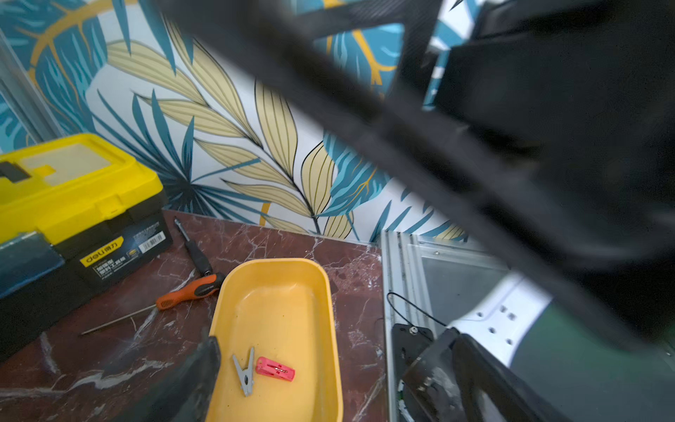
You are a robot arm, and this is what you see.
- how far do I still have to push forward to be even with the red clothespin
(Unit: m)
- About 0.138 m, forward only.
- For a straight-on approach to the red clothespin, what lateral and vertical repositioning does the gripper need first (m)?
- Correction is 0.092 m left and 0.245 m down.
